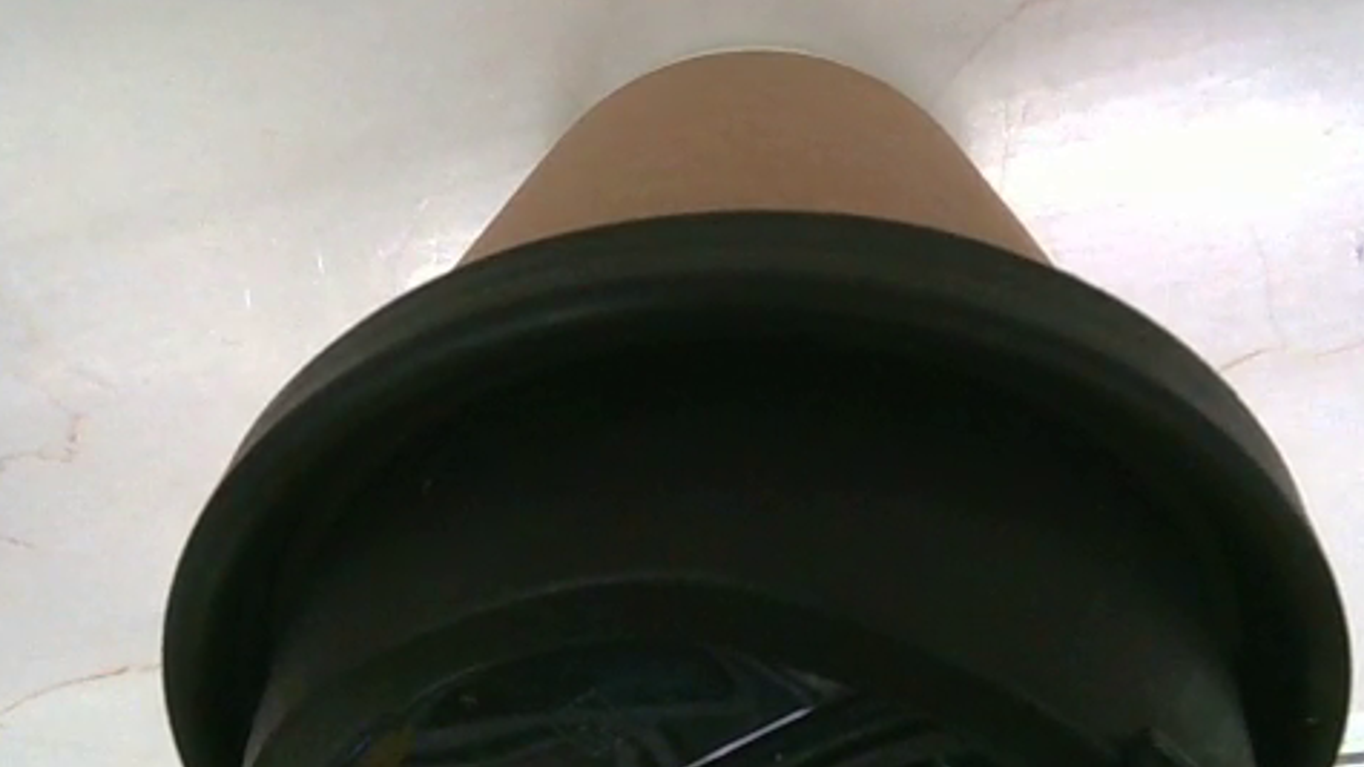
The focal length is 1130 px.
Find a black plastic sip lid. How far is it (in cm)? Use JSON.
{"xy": [753, 659], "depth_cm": 7.1}
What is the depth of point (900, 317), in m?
0.071
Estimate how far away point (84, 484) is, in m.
0.192
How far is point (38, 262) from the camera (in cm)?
16.8
